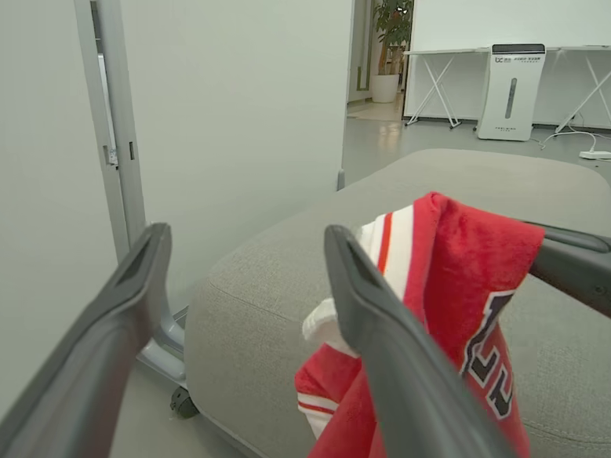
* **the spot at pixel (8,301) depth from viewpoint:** 0.52 metres
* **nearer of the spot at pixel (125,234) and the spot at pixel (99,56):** The spot at pixel (99,56)
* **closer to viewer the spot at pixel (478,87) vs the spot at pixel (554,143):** The spot at pixel (554,143)
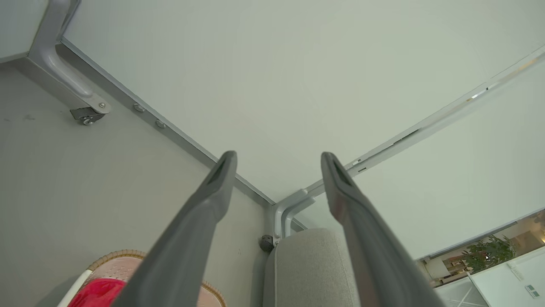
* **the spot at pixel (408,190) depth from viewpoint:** 0.89 metres
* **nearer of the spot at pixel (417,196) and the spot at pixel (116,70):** The spot at pixel (116,70)
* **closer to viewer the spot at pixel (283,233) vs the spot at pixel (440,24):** The spot at pixel (440,24)
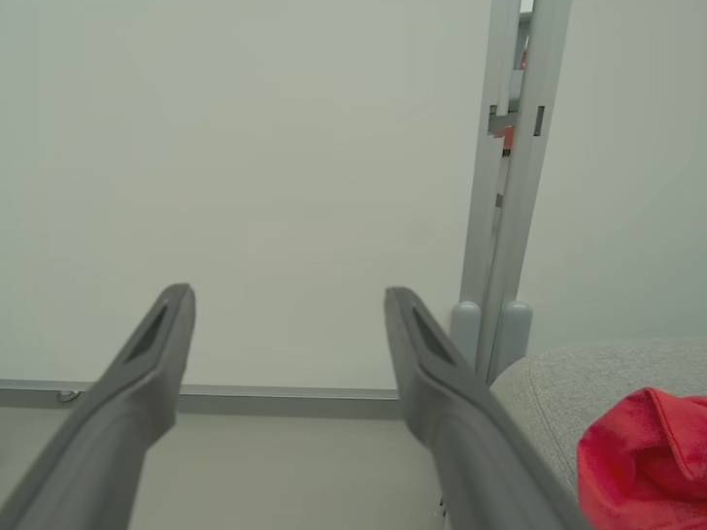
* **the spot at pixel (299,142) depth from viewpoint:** 0.58 metres
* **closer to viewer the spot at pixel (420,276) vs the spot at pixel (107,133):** The spot at pixel (107,133)
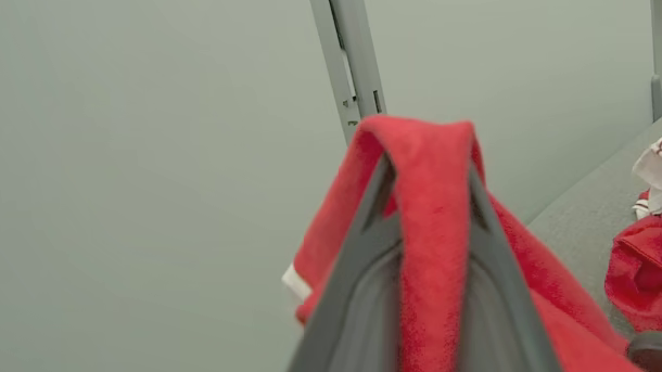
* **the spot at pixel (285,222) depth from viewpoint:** 0.69 metres
